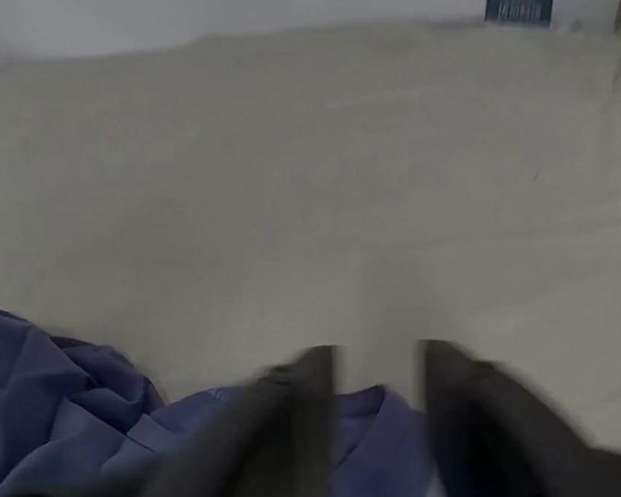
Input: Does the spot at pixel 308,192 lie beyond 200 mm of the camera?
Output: Yes
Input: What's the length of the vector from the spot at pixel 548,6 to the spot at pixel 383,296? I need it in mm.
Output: 922
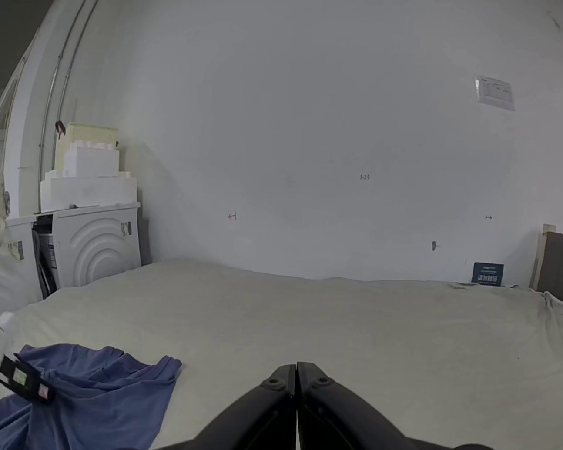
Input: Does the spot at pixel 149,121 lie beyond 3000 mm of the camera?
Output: No
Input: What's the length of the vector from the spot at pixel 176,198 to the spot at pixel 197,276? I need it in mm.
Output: 550
